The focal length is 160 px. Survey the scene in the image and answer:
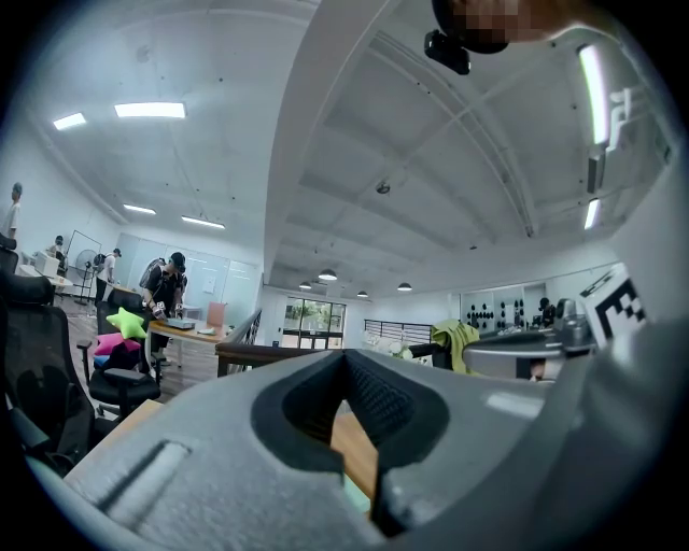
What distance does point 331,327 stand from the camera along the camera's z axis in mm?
8067

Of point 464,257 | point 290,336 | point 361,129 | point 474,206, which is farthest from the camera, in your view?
point 290,336

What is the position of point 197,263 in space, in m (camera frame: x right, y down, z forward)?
(-4.237, -0.233, 3.793)

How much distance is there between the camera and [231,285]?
418.3 cm

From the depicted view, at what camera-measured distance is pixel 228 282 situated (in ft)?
13.613

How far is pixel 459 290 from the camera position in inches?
208.58

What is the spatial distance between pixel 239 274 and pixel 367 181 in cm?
426.9

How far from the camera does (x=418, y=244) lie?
16.566ft

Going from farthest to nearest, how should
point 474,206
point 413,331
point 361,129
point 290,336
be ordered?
point 290,336
point 413,331
point 474,206
point 361,129

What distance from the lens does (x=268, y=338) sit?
6.406 meters

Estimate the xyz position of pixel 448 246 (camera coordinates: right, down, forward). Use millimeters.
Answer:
(3542, -819, 4923)

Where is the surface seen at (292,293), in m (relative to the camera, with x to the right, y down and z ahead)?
(-2.444, 1.057, 7.522)

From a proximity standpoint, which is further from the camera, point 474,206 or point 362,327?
point 362,327

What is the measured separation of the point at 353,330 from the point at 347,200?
676.5 cm

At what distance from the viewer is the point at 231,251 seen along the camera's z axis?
14.367 feet

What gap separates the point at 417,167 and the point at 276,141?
243.3 cm

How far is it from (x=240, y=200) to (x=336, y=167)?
2.776 meters

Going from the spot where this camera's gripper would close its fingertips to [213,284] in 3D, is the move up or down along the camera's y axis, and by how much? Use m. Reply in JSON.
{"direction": "down", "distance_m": 0.333}

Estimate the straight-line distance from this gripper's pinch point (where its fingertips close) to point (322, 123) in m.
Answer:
2.730

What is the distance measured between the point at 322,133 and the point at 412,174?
5.415ft

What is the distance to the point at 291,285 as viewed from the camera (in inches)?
282.47

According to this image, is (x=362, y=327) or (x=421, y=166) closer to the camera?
(x=421, y=166)

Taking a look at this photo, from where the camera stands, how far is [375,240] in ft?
16.610

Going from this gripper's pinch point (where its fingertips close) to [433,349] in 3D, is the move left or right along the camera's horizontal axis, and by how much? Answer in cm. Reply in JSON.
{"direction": "right", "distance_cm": 59.9}

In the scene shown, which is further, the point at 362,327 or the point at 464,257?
the point at 362,327

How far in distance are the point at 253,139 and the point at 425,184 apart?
3.160m

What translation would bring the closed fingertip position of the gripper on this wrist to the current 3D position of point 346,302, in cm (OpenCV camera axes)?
(12.8, 165.0, 847.1)
